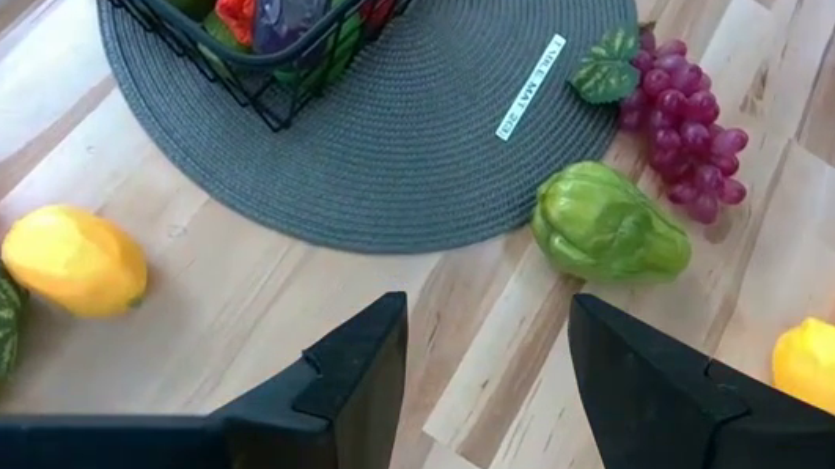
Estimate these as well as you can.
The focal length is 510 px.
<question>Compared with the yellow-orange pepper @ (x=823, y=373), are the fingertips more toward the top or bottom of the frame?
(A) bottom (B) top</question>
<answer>B</answer>
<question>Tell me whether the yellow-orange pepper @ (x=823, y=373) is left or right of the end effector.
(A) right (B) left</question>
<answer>A</answer>
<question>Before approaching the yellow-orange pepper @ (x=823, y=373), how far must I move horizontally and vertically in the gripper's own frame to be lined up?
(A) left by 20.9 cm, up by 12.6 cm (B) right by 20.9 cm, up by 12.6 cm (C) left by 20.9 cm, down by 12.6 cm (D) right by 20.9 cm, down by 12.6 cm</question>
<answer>D</answer>
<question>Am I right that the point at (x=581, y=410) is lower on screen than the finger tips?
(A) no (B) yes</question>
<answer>B</answer>
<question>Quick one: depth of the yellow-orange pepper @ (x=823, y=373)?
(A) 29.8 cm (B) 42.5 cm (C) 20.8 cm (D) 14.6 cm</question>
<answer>A</answer>
